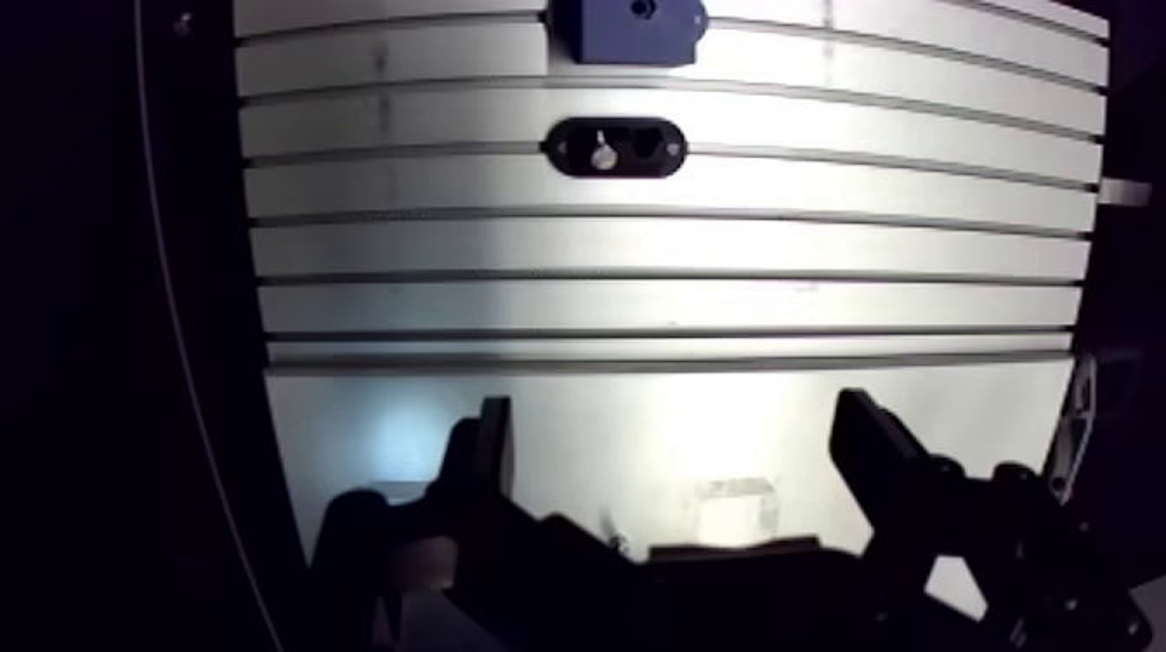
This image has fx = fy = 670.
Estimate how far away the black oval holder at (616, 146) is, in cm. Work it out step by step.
Real size ≈ 10.9 cm
Opposite edges: (540, 147), (686, 147)
Size in pixels = 686 − 540 = 146 px
Distance = focal length × real size / size in pixels = 670 × 10.9 / 146 = 50.0 cm
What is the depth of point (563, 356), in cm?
54.7
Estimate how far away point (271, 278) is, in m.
0.52
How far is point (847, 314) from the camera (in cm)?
53.7
